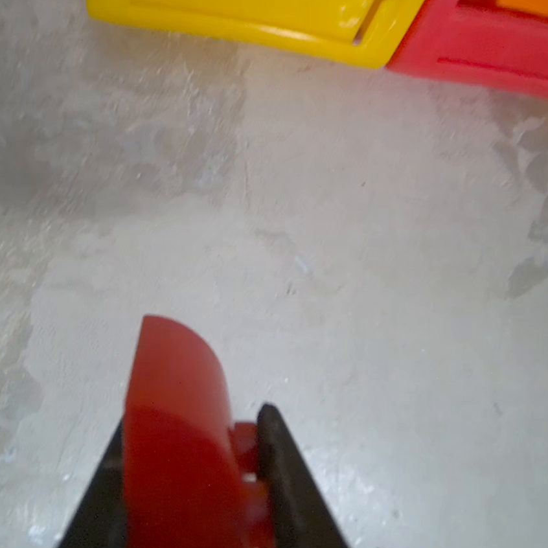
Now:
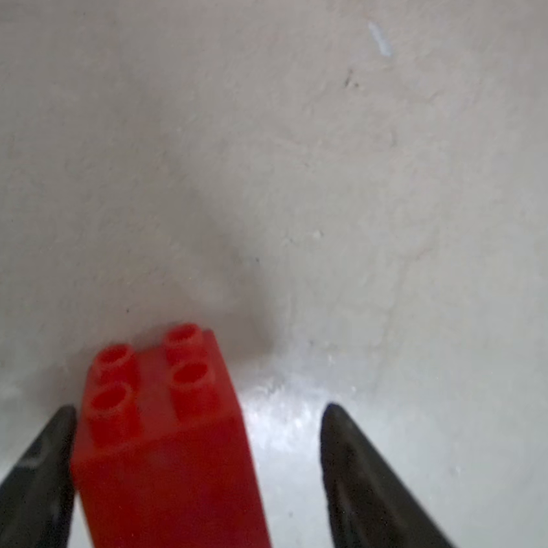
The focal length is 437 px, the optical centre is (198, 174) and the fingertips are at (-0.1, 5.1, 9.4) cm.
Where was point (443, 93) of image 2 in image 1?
[343, 286]
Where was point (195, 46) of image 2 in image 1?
[203, 290]
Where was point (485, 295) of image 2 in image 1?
[392, 398]
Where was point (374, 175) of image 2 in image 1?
[313, 340]
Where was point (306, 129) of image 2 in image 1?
[270, 322]
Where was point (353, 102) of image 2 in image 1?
[293, 301]
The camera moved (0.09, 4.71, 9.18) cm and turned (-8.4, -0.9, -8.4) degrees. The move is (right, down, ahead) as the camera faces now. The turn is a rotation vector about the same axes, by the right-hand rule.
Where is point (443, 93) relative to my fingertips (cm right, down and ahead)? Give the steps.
In image 1: (343, 286)
Lens distortion: small, but non-square pixels can throw off triangulation
Depth ≈ 11.2 cm
Right of the camera = (x - centre x) · depth / focal length = (443 - 198) · 11.2 / 437 = 6.3 cm
Down from the camera = (y - centre y) · depth / focal length = (93 - 174) · 11.2 / 437 = -2.1 cm
Offset = (right, down, depth) - fingertips = (6.3, -2.1, 11.2) - (-0.1, 5.1, 9.4) = (6.4, -7.2, 1.8) cm
Between the fingers? no
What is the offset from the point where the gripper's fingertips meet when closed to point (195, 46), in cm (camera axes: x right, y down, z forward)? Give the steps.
In image 1: (203, 290)
Lens distortion: small, but non-square pixels can throw off triangulation
Depth ≈ 10.2 cm
Right of the camera ≈ -0.1 cm
Down from the camera ≈ -2.8 cm
Offset = (right, down, depth) - fingertips = (-0.1, -2.8, 10.2) - (-0.1, 5.1, 9.4) = (0.0, -7.9, 0.8) cm
Between the fingers? no
